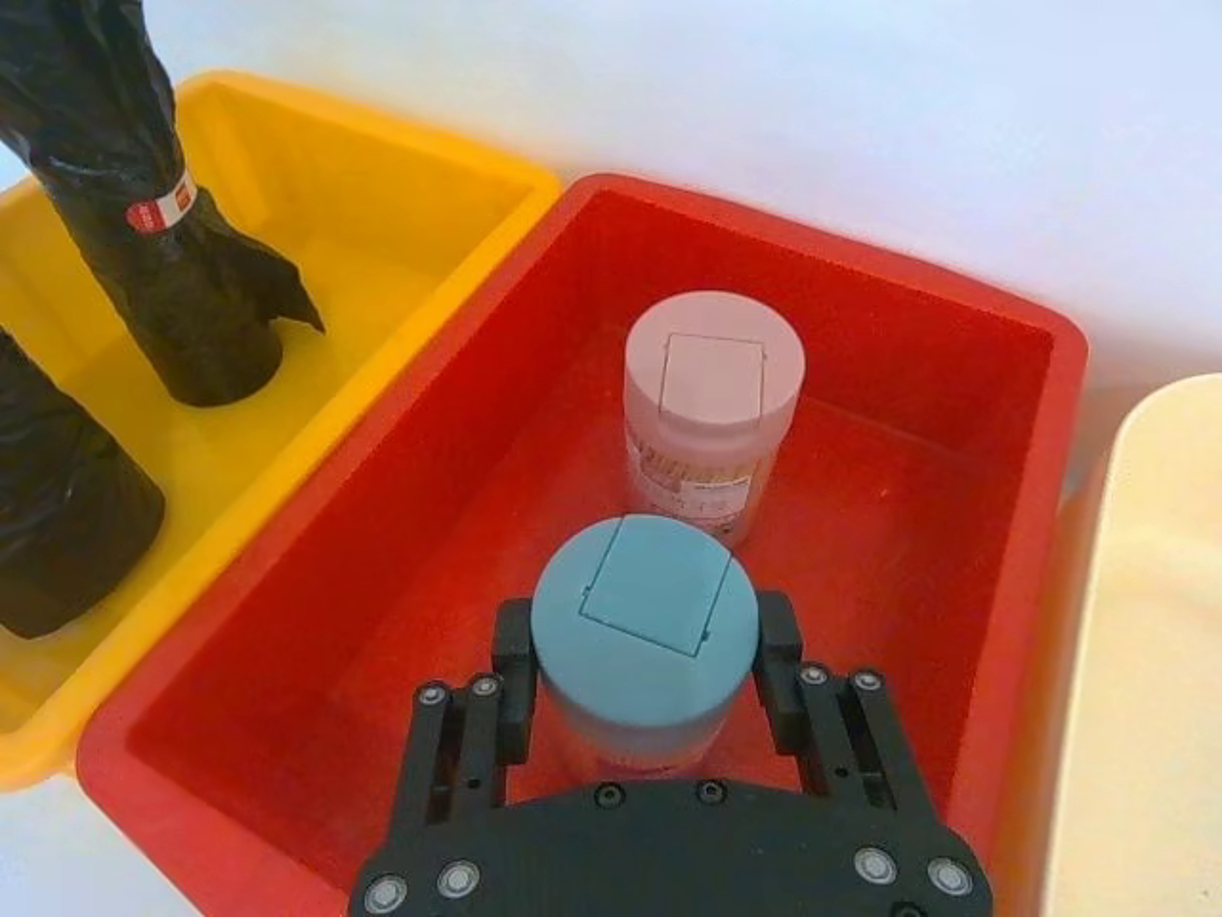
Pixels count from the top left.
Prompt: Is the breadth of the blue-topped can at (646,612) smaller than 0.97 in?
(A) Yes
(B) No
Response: B

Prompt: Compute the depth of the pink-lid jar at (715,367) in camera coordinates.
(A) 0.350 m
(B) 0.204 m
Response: B

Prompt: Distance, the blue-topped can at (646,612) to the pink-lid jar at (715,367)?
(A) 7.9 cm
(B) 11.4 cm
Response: A

